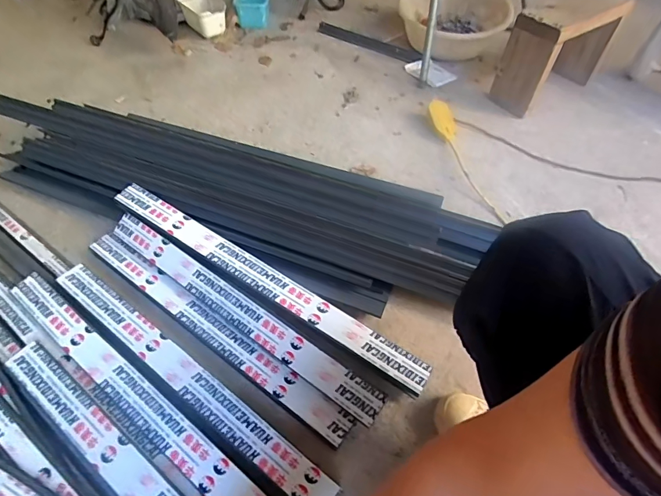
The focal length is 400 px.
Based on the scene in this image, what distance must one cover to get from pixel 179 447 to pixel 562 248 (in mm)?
593

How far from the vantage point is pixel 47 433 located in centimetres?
60.6

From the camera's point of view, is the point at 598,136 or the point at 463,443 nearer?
the point at 463,443

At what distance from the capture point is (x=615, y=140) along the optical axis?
1.14 m

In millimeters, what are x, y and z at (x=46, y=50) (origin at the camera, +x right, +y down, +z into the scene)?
(-1004, -697, 1418)

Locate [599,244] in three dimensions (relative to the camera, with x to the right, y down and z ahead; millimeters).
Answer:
(247, -3, 368)

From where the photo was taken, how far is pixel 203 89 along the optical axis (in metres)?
1.27

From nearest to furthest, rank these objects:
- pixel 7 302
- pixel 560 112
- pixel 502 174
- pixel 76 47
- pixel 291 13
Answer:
pixel 7 302
pixel 502 174
pixel 560 112
pixel 76 47
pixel 291 13

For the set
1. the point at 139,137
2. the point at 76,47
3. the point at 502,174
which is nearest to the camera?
the point at 139,137

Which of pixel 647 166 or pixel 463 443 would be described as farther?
pixel 647 166

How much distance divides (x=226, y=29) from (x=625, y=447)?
5.397ft

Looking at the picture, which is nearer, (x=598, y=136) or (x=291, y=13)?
(x=598, y=136)

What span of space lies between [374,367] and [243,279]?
0.29 m

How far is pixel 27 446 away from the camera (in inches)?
23.03

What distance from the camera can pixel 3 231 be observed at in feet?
2.96

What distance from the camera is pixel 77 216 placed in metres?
0.93

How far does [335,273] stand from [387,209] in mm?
164

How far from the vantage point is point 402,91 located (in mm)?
1246

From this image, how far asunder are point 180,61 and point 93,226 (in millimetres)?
739

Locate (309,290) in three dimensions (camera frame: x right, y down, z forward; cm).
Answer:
(-4.1, 8.2, 78.5)

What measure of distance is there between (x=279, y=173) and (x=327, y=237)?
0.597 ft

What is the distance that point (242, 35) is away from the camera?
1514 millimetres

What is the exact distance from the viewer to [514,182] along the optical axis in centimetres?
104.2
